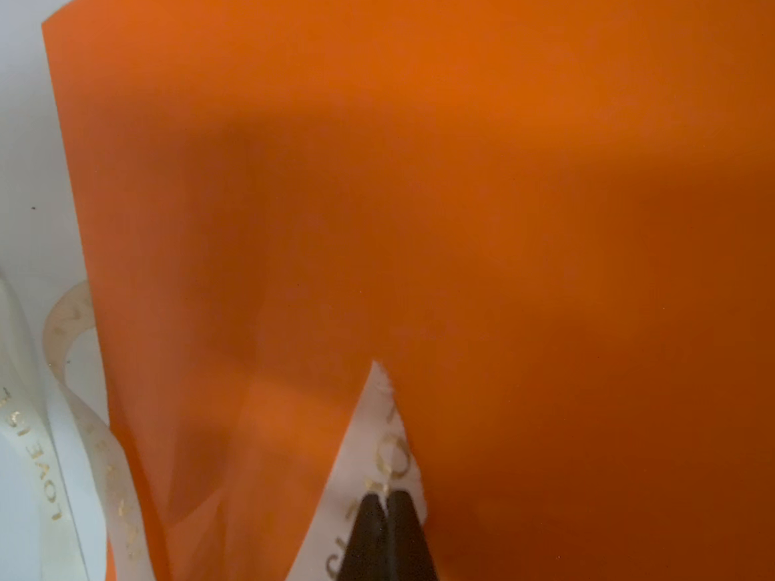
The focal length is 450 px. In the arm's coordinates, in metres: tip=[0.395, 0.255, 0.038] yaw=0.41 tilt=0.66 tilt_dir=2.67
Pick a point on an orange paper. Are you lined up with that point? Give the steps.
Orange paper: at (633, 149)
Where the gripper would land if lowered straight down: (405, 489)
Offset right in the picture ≈ 0.048 m
Offset up in the picture ≈ 0.068 m
Picture right, in the arm's axes = (cos(yaw), sin(yaw)) = (cos(0.41), sin(0.41)) = (0.917, 0.399)
Picture up, in the arm's axes = (-sin(yaw), cos(yaw)) = (-0.399, 0.917)
Move = offset right × picture right + offset up × picture up = 0.048 × (0.917, 0.399) + 0.068 × (-0.399, 0.917) = (0.017, 0.082) m
Target = tip + move = (0.395, 0.255) + (0.017, 0.082) = (0.412, 0.337) m
Distance to move = √(0.017² + 0.082²) = 0.084 m
Lined up (within 0.02 m)? 0.084 ≥ 0.02, so no
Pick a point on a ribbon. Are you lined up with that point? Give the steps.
Ribbon: at (376, 447)
Where the gripper would land if lowered straight down: (405, 489)
Offset right in the picture ≈ -0.008 m
Offset up in the picture ≈ 0.008 m
Picture right, in the arm's axes = (cos(yaw), sin(yaw)) = (cos(0.41), sin(0.41)) = (0.917, 0.399)
Picture up, in the arm's axes = (-sin(yaw), cos(yaw)) = (-0.399, 0.917)
Move = offset right × picture right + offset up × picture up = -0.008 × (0.917, 0.399) + 0.008 × (-0.399, 0.917) = (-0.011, 0.004) m
Target = tip + move = (0.395, 0.255) + (-0.011, 0.004) = (0.384, 0.259) m
Distance to move = √((-0.011)² + 0.004²) = 0.012 m
Lined up (within 0.02 m)? 0.012 < 0.02, so yes
